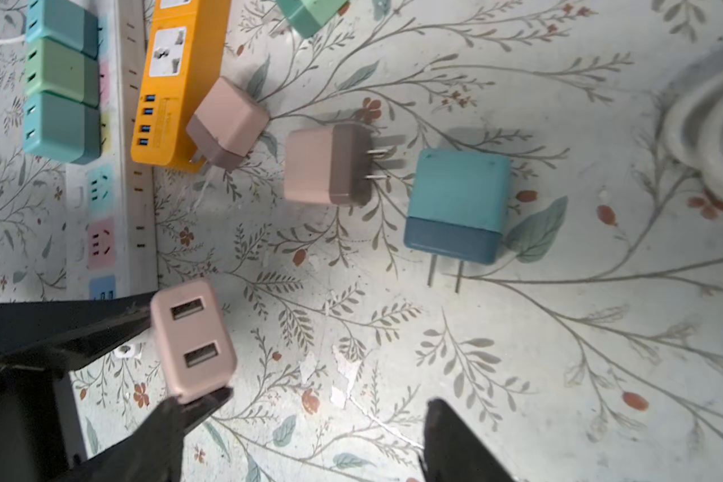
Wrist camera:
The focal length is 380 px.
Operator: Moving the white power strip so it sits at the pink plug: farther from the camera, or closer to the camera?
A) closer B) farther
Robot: A
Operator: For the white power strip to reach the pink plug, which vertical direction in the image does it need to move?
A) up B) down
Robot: B
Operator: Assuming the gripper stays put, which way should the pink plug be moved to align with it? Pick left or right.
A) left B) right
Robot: B
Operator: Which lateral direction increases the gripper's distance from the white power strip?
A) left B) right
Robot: B
